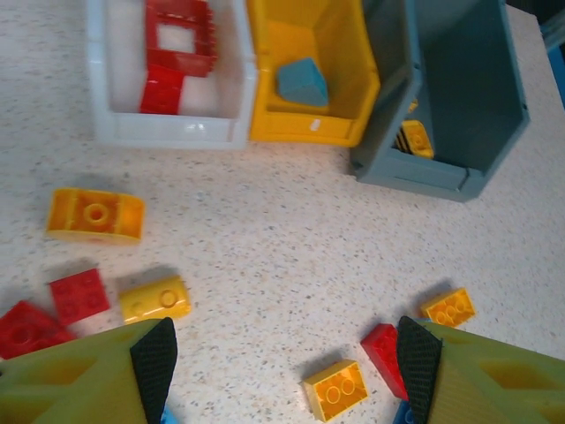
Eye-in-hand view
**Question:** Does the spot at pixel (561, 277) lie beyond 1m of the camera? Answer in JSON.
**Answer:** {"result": false}

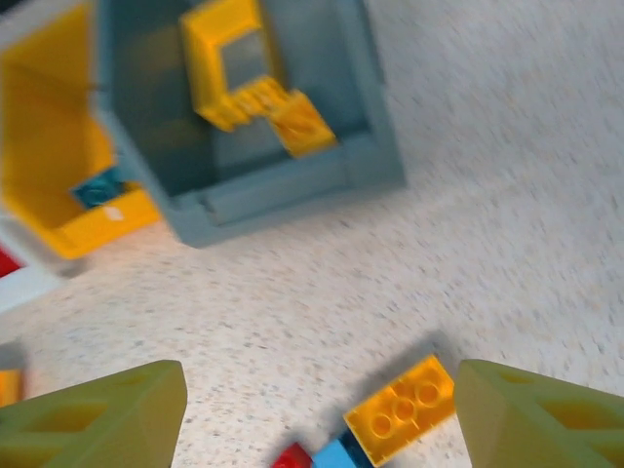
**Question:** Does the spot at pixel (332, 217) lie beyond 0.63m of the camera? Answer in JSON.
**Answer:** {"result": false}

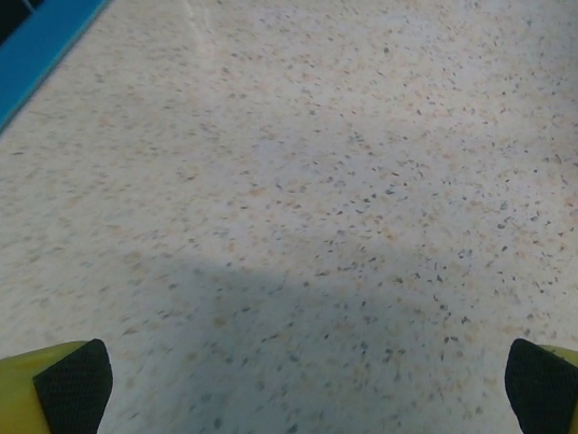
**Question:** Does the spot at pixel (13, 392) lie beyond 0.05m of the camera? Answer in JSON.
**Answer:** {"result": true}

